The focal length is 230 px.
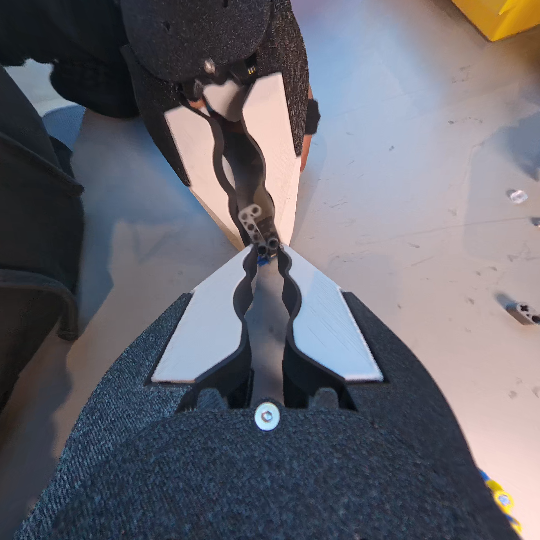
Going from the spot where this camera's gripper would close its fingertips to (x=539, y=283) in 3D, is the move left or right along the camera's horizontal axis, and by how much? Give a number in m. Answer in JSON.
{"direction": "right", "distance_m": 0.169}

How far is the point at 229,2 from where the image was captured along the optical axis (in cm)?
10.3

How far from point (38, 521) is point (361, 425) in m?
0.06

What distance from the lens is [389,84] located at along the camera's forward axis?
20.2 cm

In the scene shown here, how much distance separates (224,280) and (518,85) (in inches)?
10.98

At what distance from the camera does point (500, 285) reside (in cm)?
14.5

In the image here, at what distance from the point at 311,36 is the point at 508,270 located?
28.0cm

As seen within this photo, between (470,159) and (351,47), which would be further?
(351,47)

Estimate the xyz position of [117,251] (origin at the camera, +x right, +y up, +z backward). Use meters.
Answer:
(-0.135, 0.016, -0.200)

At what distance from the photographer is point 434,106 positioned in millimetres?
189

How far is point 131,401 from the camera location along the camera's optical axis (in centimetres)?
5.8

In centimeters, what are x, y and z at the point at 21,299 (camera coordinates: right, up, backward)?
(-16.3, -2.0, -14.9)

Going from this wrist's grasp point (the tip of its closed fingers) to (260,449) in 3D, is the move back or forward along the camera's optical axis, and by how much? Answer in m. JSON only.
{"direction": "back", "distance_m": 0.106}

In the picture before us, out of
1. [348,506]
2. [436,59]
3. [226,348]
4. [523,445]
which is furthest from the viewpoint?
[436,59]

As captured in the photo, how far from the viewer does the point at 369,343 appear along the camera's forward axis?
73mm

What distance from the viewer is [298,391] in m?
0.15

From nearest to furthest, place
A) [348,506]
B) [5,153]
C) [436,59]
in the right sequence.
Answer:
[348,506] → [5,153] → [436,59]

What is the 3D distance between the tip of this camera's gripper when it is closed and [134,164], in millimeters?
177

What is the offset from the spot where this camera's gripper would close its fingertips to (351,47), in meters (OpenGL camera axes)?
(0.080, 0.202, -0.068)

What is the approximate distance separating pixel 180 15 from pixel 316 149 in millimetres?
123

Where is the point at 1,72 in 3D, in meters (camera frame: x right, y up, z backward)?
(-0.195, 0.144, -0.165)

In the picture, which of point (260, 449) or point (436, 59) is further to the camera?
point (436, 59)

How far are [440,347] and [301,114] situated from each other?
0.16 meters

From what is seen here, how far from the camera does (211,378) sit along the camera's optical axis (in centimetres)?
6.4

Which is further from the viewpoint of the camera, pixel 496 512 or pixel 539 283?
pixel 539 283

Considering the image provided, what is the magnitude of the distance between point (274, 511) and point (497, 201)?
21.9 cm

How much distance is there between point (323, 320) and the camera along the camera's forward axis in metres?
0.08
